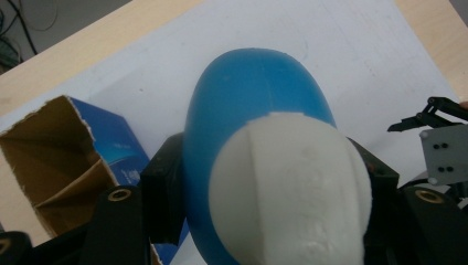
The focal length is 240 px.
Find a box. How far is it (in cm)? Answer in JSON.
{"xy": [73, 151], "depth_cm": 42.0}
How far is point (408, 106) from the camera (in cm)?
46.5
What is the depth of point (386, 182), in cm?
7.1
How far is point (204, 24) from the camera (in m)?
0.471
